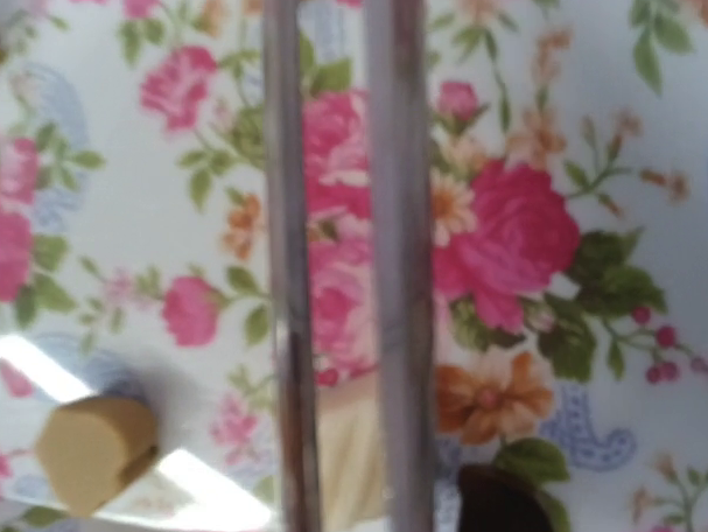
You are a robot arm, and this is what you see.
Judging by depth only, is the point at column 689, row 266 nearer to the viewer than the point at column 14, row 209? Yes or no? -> yes
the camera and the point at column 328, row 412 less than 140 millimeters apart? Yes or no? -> yes
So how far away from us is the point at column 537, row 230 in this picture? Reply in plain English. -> The point at column 537, row 230 sits 114 millimeters from the camera.
